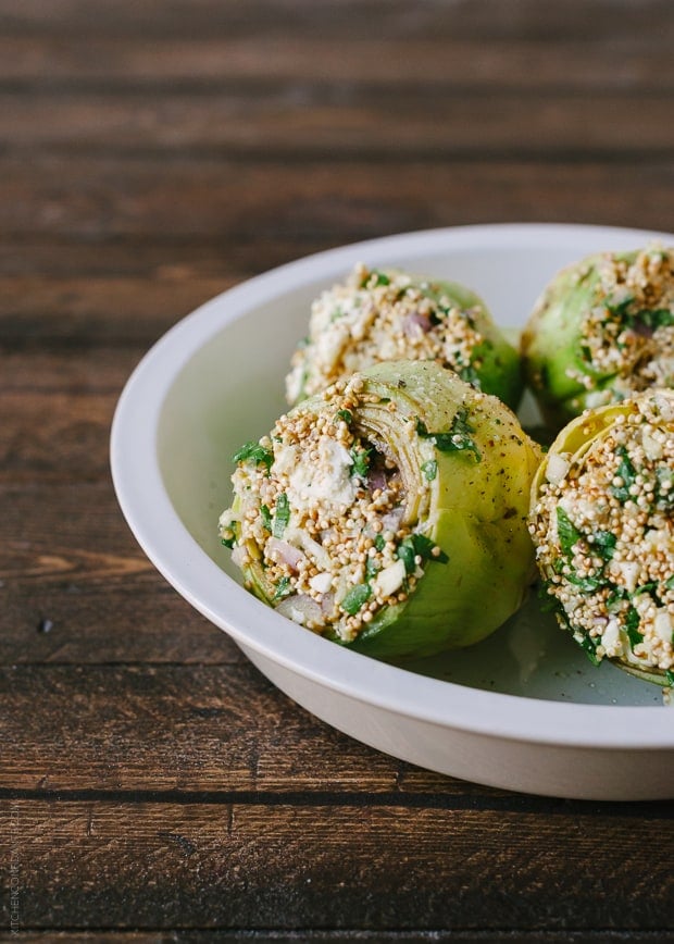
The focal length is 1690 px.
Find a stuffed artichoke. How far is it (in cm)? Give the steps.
Location: (389, 511)
Edge pixels: (220, 529), (526, 496)
Apparent span = sqrt((526 - 220)**2 + (529 - 496)**2) = 308 px
Actual span ~ 8.3 cm
Distance from the camera = focal length * actual span / apparent span = 1690 * 8.3 / 308 = 45.5 cm
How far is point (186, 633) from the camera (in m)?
0.54
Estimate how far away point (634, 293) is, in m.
0.51
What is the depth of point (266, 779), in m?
0.47
